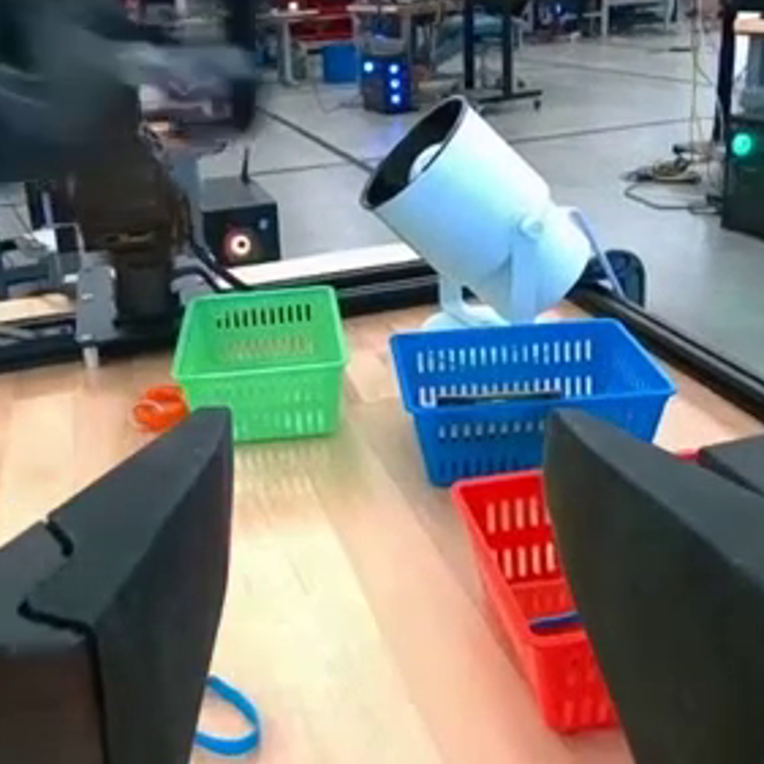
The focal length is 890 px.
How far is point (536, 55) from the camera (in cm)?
537.2
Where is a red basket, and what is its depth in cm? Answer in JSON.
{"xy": [498, 501], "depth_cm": 41.7}
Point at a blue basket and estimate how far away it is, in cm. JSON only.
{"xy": [583, 360], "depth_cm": 59.5}
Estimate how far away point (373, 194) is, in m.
0.691
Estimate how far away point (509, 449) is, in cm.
50.7
